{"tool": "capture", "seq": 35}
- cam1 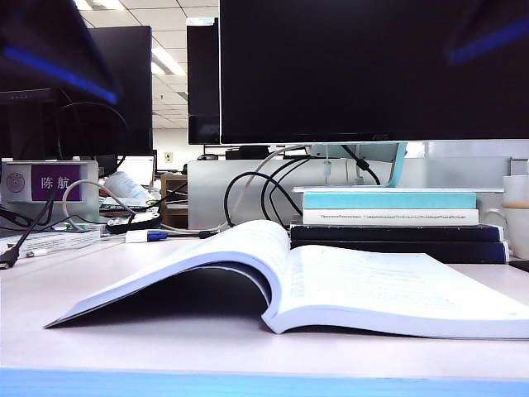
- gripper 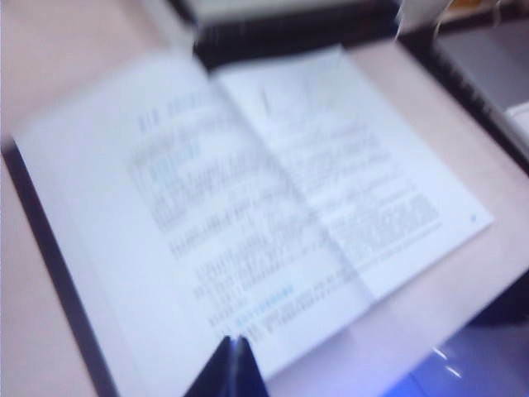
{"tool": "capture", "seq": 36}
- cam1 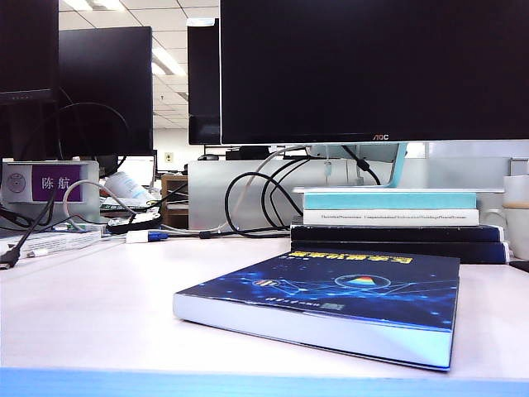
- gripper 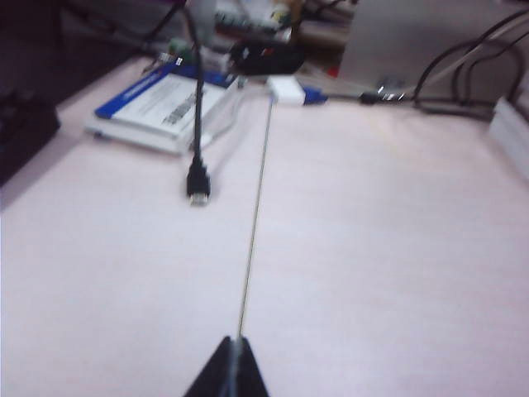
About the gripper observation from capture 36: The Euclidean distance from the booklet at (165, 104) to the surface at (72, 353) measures 10.7 inches.
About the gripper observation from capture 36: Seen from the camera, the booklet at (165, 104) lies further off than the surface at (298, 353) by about 6.9 inches.
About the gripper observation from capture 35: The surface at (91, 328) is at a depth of 9.9 inches.
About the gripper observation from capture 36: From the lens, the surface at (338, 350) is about 9.4 inches away.
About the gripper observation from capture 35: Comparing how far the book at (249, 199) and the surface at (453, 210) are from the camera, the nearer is the book at (249, 199).
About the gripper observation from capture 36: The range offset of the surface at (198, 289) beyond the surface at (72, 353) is 1.8 inches.
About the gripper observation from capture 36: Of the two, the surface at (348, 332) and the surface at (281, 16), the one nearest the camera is the surface at (348, 332).
